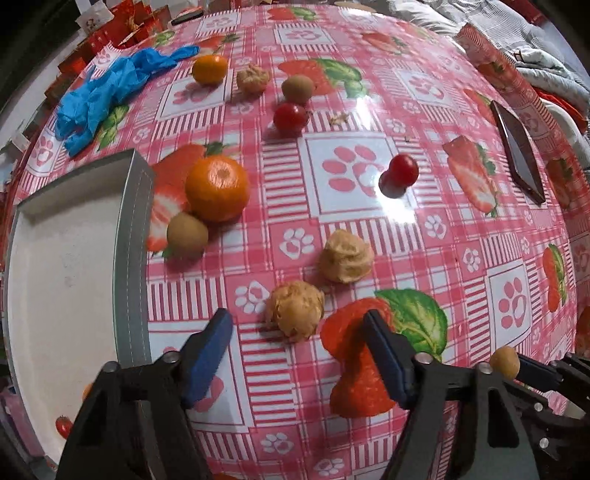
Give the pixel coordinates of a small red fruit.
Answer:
(63,425)

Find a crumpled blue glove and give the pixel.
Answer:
(106, 92)

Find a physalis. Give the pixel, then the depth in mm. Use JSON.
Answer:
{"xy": [295, 314], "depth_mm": 103}

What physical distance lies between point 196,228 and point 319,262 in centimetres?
6.9

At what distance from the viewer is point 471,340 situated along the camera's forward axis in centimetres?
12.2

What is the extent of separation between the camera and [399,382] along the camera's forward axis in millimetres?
66

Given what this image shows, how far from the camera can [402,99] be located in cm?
17.3

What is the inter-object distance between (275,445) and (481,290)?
18.2cm

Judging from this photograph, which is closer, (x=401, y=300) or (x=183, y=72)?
(x=401, y=300)

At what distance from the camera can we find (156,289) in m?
0.125

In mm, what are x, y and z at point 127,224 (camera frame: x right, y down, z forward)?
(-98, -16, 103)

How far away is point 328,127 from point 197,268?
14.0 centimetres

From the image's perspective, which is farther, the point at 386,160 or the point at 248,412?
the point at 386,160

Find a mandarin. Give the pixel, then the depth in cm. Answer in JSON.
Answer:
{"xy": [216, 188], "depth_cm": 11.0}

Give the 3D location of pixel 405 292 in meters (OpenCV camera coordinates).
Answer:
(0.067, 0.025, 0.130)

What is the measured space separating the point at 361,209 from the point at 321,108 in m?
0.099

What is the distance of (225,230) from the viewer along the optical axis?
0.444ft

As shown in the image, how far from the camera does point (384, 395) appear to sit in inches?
4.48

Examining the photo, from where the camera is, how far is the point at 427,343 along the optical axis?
122mm

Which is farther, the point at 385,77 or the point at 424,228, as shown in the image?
the point at 385,77

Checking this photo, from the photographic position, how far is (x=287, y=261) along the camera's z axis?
133 mm
